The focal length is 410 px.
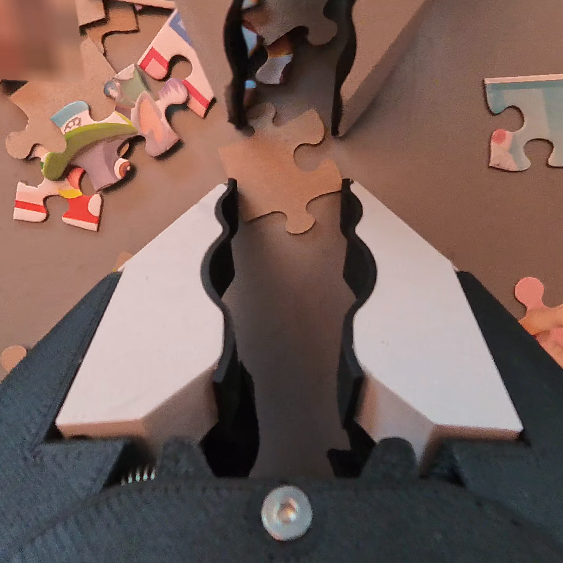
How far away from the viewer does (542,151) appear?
144mm

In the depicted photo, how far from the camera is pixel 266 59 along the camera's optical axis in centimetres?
14.5

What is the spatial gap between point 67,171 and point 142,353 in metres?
0.112

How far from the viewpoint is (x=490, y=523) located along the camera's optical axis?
52mm

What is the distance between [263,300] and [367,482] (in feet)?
0.343

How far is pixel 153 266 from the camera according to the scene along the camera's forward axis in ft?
0.312

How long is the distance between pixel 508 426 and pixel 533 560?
0.019 meters

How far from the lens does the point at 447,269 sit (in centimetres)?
9.3

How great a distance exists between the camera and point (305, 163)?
15.0 centimetres

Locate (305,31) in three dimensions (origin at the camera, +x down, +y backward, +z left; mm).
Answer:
(-97, -143, -9)

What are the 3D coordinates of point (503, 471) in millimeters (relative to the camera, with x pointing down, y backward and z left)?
(25, -60, -31)

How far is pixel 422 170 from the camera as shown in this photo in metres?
0.148

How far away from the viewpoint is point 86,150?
151 mm

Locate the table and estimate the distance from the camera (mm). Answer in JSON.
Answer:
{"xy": [540, 17], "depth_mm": 138}

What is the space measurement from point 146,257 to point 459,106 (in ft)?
0.409
